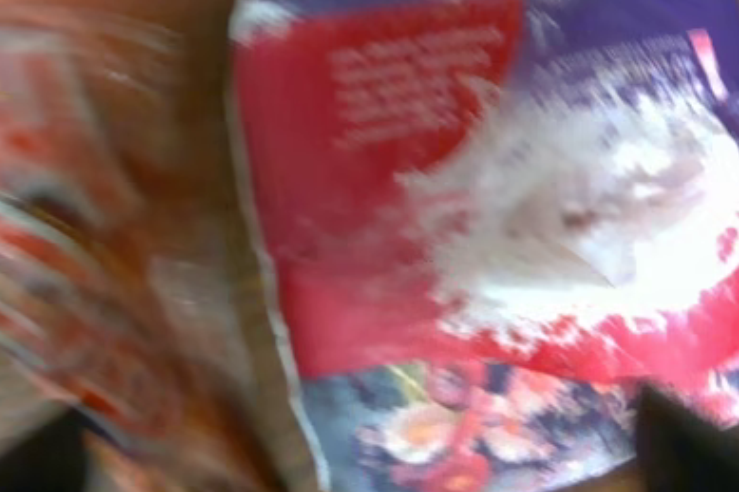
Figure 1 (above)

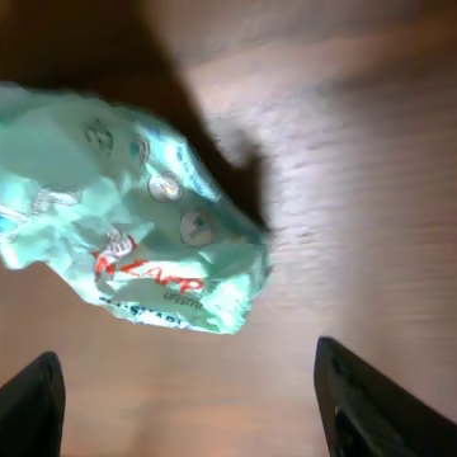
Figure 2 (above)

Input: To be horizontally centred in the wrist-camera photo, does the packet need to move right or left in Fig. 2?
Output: Right.
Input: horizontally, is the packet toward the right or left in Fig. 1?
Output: Right.
